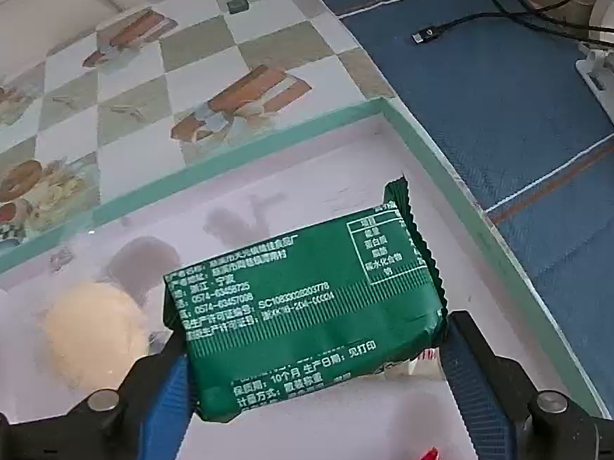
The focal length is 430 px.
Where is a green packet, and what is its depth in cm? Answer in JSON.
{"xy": [316, 307], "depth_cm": 10.2}
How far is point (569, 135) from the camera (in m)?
0.26
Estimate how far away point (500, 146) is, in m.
0.26
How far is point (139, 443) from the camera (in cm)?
6.4
